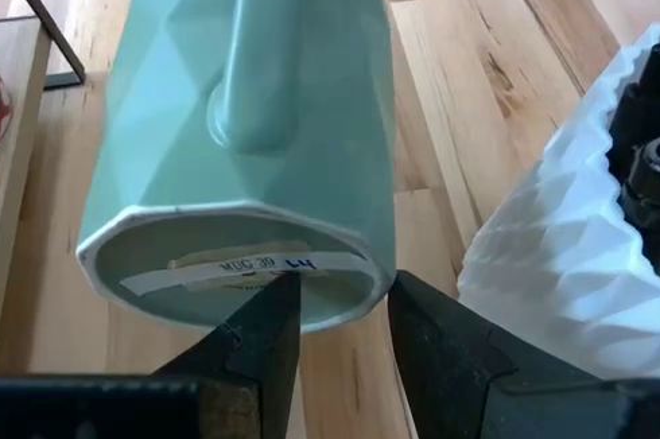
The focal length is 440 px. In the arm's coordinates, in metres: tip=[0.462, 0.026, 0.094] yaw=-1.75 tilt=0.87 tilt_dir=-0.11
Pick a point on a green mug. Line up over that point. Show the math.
Green mug: at (243, 190)
Going straight down, the gripper lands at: (350, 290)
Offset right in the picture ≈ -0.019 m
Offset up in the picture ≈ 0.003 m
Picture right, in the arm's axes = (cos(yaw), sin(yaw)) = (cos(-1.75), sin(-1.75)) = (-0.178, -0.984)
Picture up, in the arm's axes = (-sin(yaw), cos(yaw)) = (0.984, -0.178)
Move = offset right × picture right + offset up × picture up = -0.019 × (-0.178, -0.984) + 0.003 × (0.984, -0.178) = (0.006, 0.018) m
New position = tip + move = (0.462, 0.026) + (0.006, 0.018) = (0.468, 0.044) m
Distance to move = √(0.006² + 0.018²) = 0.019 m
Lined up before the move (within 0.02 m)? 0.019 < 0.02, so yes
